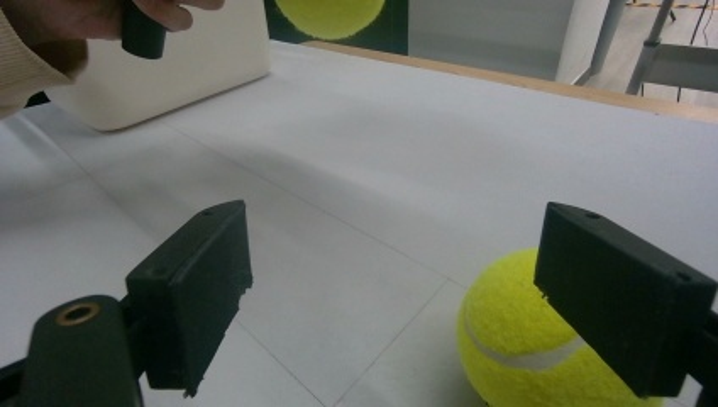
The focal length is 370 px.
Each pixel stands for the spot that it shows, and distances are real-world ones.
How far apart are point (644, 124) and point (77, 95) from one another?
538 mm

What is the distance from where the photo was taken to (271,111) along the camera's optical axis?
16.11 inches

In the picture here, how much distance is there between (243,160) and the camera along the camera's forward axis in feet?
1.07

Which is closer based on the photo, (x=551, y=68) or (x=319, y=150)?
(x=319, y=150)

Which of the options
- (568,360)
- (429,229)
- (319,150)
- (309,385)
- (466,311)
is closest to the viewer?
(568,360)

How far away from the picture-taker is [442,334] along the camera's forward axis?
17.8 cm

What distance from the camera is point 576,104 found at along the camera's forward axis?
378mm

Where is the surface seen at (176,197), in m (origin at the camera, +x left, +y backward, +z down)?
(0.141, -0.286, -0.004)

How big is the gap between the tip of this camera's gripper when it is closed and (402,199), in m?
0.16

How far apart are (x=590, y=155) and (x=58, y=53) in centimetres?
39.4

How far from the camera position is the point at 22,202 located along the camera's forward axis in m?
0.29

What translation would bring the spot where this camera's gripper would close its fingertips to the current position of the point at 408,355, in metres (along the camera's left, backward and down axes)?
(-0.015, -0.058, 0.064)

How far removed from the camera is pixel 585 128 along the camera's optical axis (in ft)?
1.10

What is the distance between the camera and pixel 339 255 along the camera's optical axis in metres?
0.23

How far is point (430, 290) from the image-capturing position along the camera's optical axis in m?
0.20

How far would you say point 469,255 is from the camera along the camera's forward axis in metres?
0.22

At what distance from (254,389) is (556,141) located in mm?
300

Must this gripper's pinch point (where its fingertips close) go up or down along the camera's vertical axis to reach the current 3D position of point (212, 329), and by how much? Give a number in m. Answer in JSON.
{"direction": "down", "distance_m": 0.020}

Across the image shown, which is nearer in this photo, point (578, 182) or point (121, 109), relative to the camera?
point (578, 182)

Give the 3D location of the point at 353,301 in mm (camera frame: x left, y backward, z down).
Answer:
(3, -198, 53)

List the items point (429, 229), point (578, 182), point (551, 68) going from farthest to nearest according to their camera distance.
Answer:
point (551, 68), point (578, 182), point (429, 229)

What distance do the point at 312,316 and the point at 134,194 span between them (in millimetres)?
196

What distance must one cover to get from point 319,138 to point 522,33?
154.1 centimetres

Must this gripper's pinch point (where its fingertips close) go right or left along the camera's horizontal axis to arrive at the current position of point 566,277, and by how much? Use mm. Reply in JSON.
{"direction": "right", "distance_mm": 34}

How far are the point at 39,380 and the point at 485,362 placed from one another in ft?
0.38

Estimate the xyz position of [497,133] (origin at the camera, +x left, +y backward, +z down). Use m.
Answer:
(-0.128, -0.338, -0.064)

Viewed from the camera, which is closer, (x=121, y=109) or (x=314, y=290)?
(x=314, y=290)
